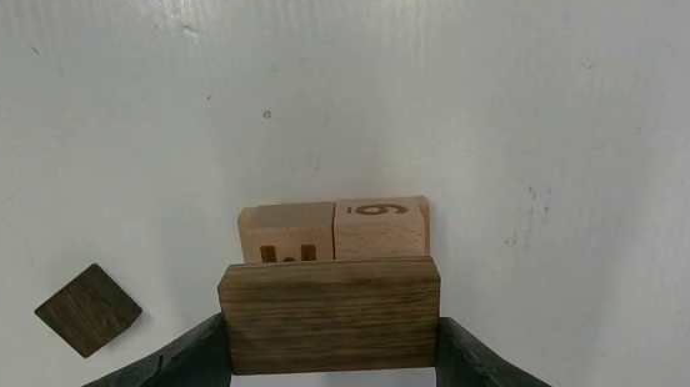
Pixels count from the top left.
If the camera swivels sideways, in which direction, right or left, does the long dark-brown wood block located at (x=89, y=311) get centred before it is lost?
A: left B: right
A

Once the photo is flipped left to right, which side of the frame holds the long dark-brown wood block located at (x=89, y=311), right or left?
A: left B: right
B

